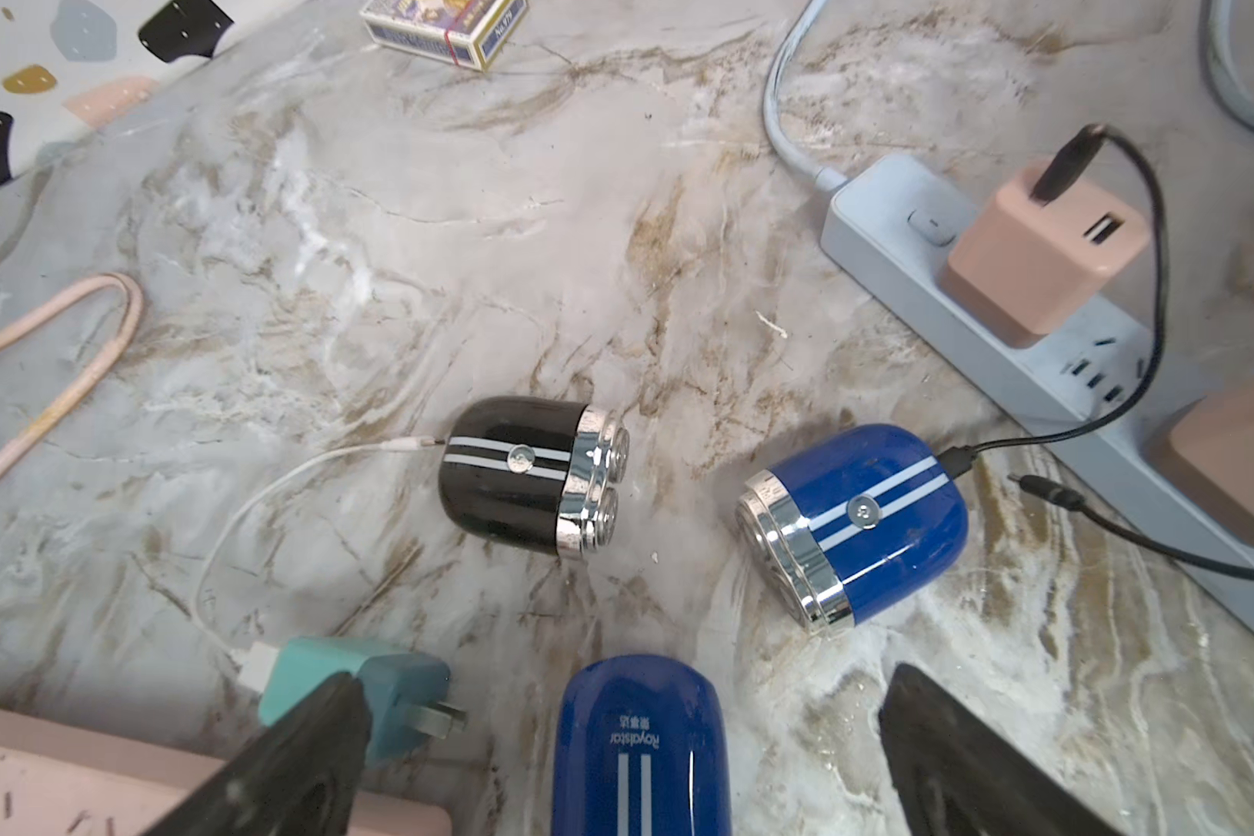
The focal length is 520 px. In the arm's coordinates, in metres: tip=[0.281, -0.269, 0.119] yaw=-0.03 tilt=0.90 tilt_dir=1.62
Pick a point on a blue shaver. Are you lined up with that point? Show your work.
Blue shaver: at (851, 515)
Spot straight below the gripper: (647, 677)
Offset right in the picture: about 0.068 m
Offset up in the picture: about 0.045 m
Picture right, in the arm's axes = (cos(yaw), sin(yaw)) = (cos(-0.03), sin(-0.03)) = (1.000, -0.030)
Picture up, in the arm's axes = (-sin(yaw), cos(yaw)) = (0.030, 1.000)
Move = offset right * picture right + offset up * picture up = 0.068 * (1.000, -0.030) + 0.045 * (0.030, 1.000) = (0.069, 0.043) m
Target = tip + move = (0.281, -0.269) + (0.069, 0.043) = (0.350, -0.226) m
Distance to move = sqrt(0.069^2 + 0.043^2) = 0.081 m
Lined up (within 0.02 m)? 0.081 >= 0.02, so no
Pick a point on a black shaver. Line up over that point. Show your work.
Black shaver: at (533, 464)
Spot straight below the gripper: (647, 677)
Offset right in the picture: about -0.040 m
Offset up in the picture: about 0.065 m
Picture right, in the arm's axes = (cos(yaw), sin(yaw)) = (cos(-0.03), sin(-0.03)) = (1.000, -0.030)
Picture up, in the arm's axes = (-sin(yaw), cos(yaw)) = (0.030, 1.000)
Move = offset right * picture right + offset up * picture up = -0.040 * (1.000, -0.030) + 0.065 * (0.030, 1.000) = (-0.038, 0.066) m
Target = tip + move = (0.281, -0.269) + (-0.038, 0.066) = (0.243, -0.203) m
Distance to move = sqrt((-0.038)^2 + 0.066^2) = 0.076 m
Lined up to begin with (within 0.02 m)? 0.076 >= 0.02, so no
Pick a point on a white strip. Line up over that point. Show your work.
White strip: at (912, 470)
Spot straight below the gripper: (647, 677)
Offset right in the picture: about 0.091 m
Offset up in the picture: about 0.060 m
Picture right, in the arm's axes = (cos(yaw), sin(yaw)) = (cos(-0.03), sin(-0.03)) = (1.000, -0.030)
Picture up, in the arm's axes = (-sin(yaw), cos(yaw)) = (0.030, 1.000)
Move = offset right * picture right + offset up * picture up = 0.091 * (1.000, -0.030) + 0.060 * (0.030, 1.000) = (0.093, 0.057) m
Target = tip + move = (0.281, -0.269) + (0.093, 0.057) = (0.374, -0.212) m
Distance to move = sqrt(0.093^2 + 0.057^2) = 0.109 m
Lined up to begin with (within 0.02 m)? 0.109 >= 0.02, so no
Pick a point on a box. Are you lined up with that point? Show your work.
Box: at (445, 11)
Spot straight below the gripper: (647, 677)
Offset right in the picture: about -0.115 m
Offset up in the picture: about 0.337 m
Picture right, in the arm's axes = (cos(yaw), sin(yaw)) = (cos(-0.03), sin(-0.03)) = (1.000, -0.030)
Picture up, in the arm's axes = (-sin(yaw), cos(yaw)) = (0.030, 1.000)
Move = offset right * picture right + offset up * picture up = -0.115 * (1.000, -0.030) + 0.337 * (0.030, 1.000) = (-0.105, 0.340) m
Target = tip + move = (0.281, -0.269) + (-0.105, 0.340) = (0.176, 0.071) m
Distance to move = sqrt((-0.105)^2 + 0.340^2) = 0.356 m
Lined up (within 0.02 m)? 0.356 >= 0.02, so no
